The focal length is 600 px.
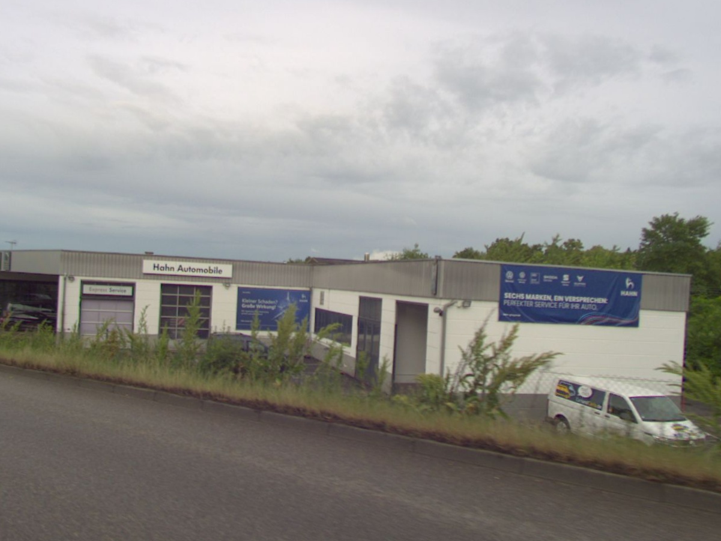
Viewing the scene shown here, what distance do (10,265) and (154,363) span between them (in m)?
34.2

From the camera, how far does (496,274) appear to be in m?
21.9

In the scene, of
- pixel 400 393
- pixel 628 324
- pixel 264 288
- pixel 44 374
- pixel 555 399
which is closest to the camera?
pixel 44 374

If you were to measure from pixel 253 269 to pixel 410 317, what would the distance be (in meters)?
13.5

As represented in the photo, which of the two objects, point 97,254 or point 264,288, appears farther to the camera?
point 264,288

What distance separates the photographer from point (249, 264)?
1419 inches

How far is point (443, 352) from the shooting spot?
2111 cm

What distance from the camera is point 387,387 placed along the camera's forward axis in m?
25.5

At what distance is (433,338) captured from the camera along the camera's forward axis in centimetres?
2165

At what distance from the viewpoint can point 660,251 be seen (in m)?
83.5

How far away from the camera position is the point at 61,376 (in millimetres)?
9448

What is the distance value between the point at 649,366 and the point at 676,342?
4.96 ft

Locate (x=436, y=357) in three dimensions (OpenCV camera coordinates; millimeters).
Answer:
(2610, 2981, 21380)

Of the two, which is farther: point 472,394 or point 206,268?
point 206,268

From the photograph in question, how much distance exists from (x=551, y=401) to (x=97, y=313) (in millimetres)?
25010

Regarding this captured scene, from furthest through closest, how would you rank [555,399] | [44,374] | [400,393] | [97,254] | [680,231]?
[680,231], [97,254], [400,393], [555,399], [44,374]

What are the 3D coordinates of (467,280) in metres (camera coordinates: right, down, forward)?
(3.70, 0.36, 21.48)

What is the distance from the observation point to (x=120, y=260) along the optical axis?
3349cm

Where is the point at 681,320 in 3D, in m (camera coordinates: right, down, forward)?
(12.24, 1.87, 24.56)

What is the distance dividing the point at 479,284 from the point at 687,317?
907 cm

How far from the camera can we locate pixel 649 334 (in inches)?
947

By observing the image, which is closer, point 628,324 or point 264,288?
point 628,324

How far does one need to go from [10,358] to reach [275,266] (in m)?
26.0
